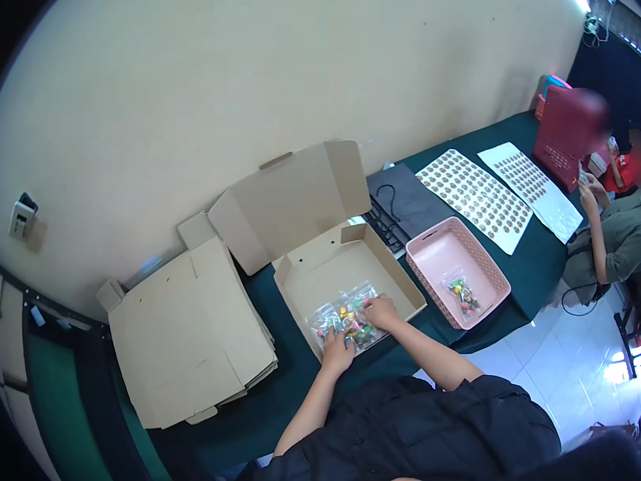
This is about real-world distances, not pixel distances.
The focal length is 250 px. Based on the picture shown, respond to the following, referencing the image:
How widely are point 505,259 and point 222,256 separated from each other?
0.882m

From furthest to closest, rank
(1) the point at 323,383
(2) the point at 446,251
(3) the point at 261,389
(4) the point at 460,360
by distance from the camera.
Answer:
(2) the point at 446,251, (3) the point at 261,389, (1) the point at 323,383, (4) the point at 460,360

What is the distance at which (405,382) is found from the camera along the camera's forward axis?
48.7 centimetres

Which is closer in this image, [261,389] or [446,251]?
[261,389]

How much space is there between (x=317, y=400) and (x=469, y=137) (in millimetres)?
1265

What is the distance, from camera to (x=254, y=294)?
2.461 feet

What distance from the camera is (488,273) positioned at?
665mm

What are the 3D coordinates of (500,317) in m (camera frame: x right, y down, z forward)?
(0.592, 0.258, 0.628)

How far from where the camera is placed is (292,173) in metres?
0.719

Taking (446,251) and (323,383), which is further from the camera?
(446,251)

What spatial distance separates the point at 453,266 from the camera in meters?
0.710

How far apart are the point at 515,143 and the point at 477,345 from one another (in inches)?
44.09

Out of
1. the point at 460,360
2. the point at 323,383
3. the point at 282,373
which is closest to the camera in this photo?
the point at 460,360

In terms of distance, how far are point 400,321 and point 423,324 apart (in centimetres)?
21.2

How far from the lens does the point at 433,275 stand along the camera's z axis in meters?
0.712

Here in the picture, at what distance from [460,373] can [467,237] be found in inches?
19.33

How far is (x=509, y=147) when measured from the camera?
3.199 feet

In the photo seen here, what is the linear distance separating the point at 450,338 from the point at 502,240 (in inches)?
15.89

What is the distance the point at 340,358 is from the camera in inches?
20.28

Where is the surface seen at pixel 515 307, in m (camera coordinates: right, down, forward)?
(0.643, 0.226, 0.607)

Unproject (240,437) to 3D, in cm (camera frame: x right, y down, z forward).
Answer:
(-24.1, 54.0, 49.0)

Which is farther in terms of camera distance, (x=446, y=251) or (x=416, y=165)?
(x=416, y=165)

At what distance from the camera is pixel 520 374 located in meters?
1.002
